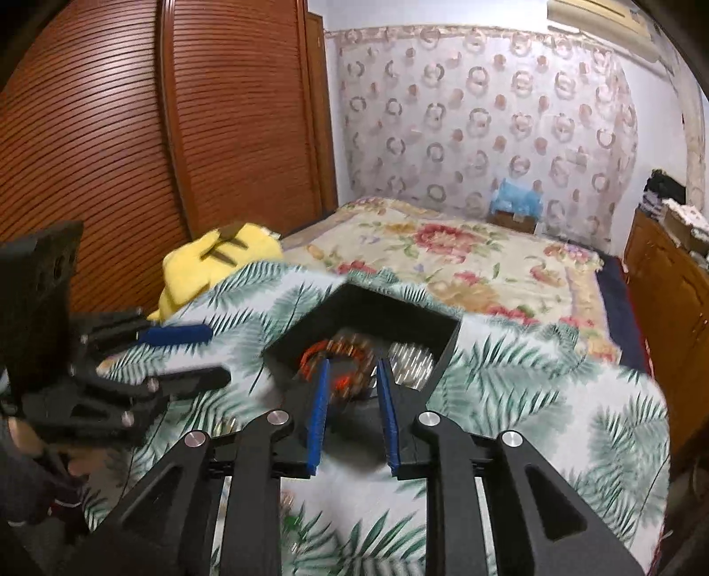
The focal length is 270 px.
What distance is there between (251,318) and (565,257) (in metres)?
1.251

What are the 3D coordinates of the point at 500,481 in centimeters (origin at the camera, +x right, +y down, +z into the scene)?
(4.1, 5.0, 5.5)

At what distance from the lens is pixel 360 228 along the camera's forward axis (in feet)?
3.888

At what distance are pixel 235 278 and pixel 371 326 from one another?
0.268 meters

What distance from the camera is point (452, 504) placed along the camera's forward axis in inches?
1.83

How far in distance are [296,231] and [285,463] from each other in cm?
123.4

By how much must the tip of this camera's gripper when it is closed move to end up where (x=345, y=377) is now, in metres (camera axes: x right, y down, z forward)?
(-0.008, 0.032, 0.105)

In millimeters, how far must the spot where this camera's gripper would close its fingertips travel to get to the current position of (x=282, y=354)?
127

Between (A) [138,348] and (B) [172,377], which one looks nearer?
(B) [172,377]

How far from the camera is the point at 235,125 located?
0.798 metres

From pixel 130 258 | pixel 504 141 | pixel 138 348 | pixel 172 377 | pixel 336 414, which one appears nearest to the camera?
pixel 172 377

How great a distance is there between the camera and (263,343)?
0.307 m

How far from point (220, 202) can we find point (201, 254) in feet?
1.141

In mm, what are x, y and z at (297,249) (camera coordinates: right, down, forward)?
(-203, -178, 963)

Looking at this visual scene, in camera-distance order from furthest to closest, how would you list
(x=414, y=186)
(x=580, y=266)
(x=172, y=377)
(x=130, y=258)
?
(x=414, y=186) > (x=580, y=266) > (x=130, y=258) > (x=172, y=377)

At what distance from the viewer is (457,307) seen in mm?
742

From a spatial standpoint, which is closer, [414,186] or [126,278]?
[126,278]

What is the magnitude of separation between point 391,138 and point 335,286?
76.60 inches

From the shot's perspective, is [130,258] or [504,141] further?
[504,141]

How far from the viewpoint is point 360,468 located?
18.5cm

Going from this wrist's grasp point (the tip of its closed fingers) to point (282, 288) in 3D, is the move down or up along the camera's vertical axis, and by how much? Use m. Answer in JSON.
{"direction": "up", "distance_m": 0.052}

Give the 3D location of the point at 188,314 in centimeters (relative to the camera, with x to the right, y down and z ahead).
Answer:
(-25.1, 2.3, 36.3)

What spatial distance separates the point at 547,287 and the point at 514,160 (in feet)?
4.111

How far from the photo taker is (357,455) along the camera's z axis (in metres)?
0.195

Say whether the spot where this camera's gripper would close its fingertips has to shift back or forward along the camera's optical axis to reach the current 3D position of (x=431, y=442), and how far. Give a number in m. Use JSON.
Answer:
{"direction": "back", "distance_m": 0.058}

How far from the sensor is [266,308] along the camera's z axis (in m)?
0.360

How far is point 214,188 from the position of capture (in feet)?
2.722
